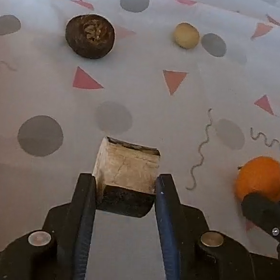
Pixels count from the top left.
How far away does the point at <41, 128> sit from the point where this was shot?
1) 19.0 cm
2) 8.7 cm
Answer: 1)
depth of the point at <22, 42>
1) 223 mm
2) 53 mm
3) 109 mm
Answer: 1)
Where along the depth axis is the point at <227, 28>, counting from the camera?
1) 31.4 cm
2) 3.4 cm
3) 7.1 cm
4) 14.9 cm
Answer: 1)
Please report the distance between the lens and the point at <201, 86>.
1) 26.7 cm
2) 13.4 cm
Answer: 1)
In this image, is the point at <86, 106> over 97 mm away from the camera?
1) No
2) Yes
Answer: 2)
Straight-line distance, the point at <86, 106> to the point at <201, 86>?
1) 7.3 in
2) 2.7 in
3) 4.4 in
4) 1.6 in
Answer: 3)
